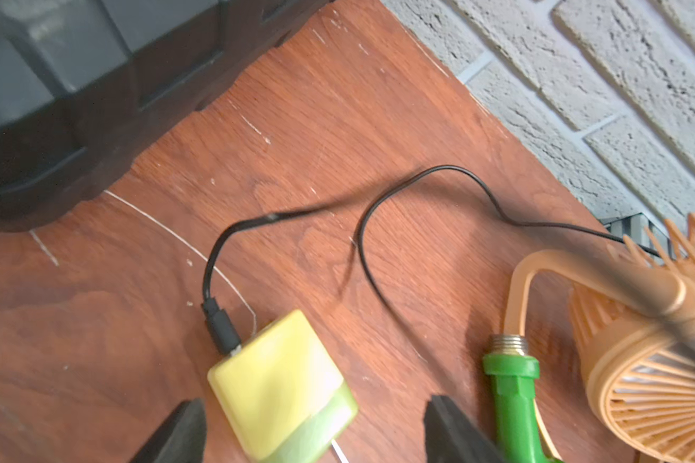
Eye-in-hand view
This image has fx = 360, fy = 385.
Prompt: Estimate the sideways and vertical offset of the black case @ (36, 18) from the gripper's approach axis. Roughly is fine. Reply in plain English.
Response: Move the gripper 7 centimetres to the left and 9 centimetres up.

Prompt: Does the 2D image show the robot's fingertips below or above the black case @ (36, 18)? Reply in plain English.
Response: The robot's fingertips appear below the black case @ (36, 18) in the 2D image.

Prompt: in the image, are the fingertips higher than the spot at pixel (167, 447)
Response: Yes.

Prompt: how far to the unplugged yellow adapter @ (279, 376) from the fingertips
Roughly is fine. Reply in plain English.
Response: 4 centimetres from the fingertips.

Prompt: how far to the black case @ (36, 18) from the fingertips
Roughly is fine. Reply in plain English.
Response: 11 centimetres from the fingertips.

